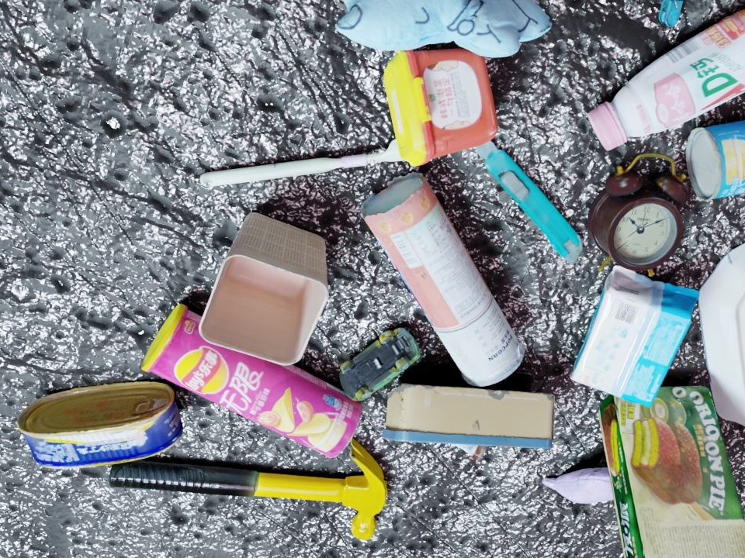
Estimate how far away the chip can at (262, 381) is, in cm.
71.4
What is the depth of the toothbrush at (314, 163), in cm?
64.4
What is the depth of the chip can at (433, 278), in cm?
68.7
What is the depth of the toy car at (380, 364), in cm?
73.7
